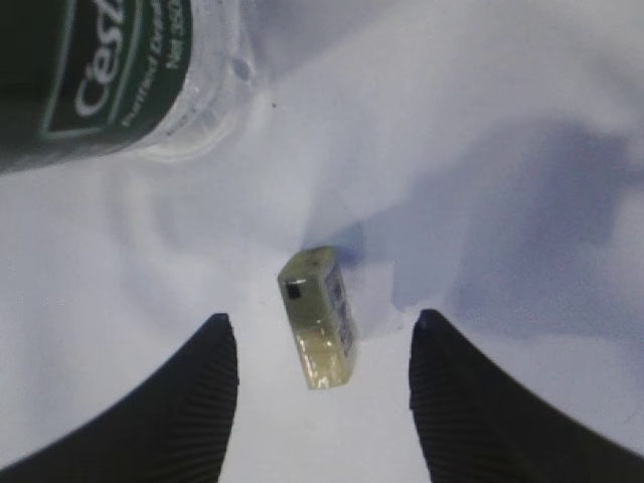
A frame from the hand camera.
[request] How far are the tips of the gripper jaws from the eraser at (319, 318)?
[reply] Close to 0.2 in.
